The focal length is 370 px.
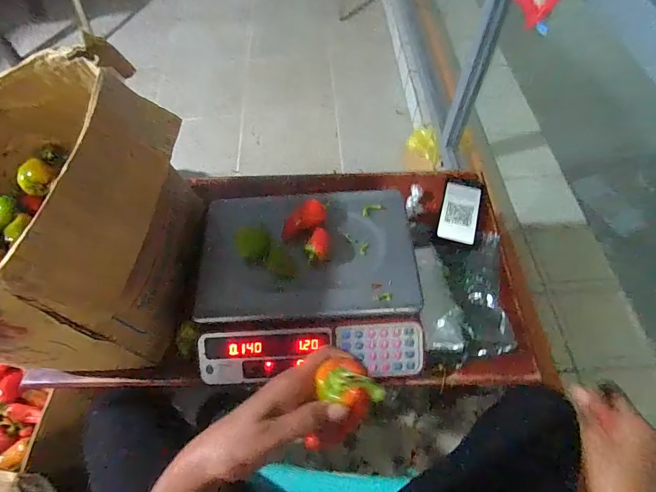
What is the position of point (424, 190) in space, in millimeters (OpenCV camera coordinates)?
(207, -118, 802)

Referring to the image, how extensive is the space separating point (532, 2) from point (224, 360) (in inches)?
29.55

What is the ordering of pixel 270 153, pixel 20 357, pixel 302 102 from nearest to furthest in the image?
pixel 20 357 < pixel 270 153 < pixel 302 102

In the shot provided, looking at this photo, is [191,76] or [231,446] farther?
[191,76]

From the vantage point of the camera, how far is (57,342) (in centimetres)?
45.6

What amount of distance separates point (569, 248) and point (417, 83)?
2.778ft

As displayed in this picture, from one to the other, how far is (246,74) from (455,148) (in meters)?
1.115

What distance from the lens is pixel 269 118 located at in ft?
5.169

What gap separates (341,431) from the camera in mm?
939

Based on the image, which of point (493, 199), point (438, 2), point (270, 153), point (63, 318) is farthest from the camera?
point (438, 2)

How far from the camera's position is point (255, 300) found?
0.576 m

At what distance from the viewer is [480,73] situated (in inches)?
37.78

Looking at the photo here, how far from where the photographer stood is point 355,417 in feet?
3.129

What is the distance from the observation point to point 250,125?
154.4 centimetres

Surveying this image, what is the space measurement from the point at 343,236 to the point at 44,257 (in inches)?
15.59

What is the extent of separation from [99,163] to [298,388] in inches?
14.28

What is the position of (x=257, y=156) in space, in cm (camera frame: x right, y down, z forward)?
(-27.5, -34.7, 144.0)

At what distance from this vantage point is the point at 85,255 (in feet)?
1.404

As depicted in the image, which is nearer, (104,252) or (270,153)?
(104,252)

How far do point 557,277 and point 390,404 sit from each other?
64.2 cm

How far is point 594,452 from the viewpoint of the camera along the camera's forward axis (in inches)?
15.03

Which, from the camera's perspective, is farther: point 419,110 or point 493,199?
point 419,110

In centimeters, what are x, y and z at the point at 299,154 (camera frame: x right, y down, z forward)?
(-10.9, -35.2, 143.6)
